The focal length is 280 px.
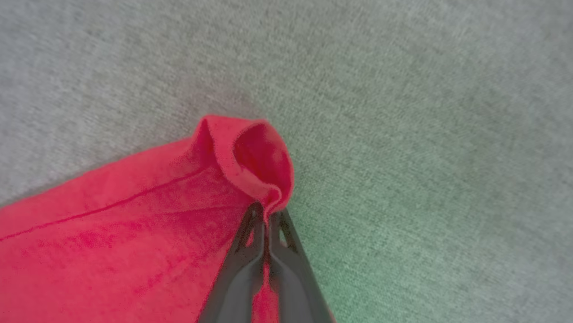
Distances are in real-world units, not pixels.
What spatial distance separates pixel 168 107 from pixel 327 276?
93 millimetres

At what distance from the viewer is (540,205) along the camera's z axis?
0.128 m

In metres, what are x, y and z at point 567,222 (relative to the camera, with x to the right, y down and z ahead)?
(0.127, 0.028, 0.132)

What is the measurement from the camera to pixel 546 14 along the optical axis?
119mm

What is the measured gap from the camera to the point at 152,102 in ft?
0.327

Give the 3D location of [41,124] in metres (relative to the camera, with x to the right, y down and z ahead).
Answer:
(-0.092, -0.014, 0.095)

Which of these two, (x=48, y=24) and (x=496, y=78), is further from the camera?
(x=496, y=78)

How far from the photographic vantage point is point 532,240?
13.0cm

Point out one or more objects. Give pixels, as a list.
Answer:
- garment [252, 157]

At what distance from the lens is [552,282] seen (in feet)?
0.441

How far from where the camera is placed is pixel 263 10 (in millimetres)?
102

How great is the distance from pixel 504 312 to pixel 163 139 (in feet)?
0.554

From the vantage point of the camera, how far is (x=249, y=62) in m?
0.103

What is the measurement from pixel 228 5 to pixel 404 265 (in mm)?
125

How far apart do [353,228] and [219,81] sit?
0.258ft

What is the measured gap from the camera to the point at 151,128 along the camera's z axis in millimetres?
101
